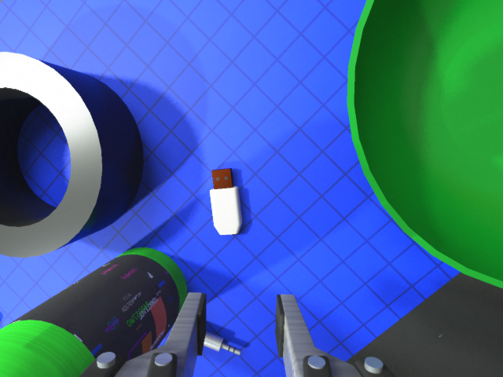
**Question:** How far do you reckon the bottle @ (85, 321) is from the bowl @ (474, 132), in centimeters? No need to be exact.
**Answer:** About 21 cm.

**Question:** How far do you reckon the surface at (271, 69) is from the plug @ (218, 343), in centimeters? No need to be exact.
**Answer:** About 18 cm.

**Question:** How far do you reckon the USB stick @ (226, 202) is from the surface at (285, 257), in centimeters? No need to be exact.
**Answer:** About 5 cm.

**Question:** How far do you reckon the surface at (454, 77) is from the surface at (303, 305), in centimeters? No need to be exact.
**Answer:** About 16 cm.

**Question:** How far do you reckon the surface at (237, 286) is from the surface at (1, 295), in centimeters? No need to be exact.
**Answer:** About 18 cm.

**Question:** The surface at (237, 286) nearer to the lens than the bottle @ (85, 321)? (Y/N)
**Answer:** N.

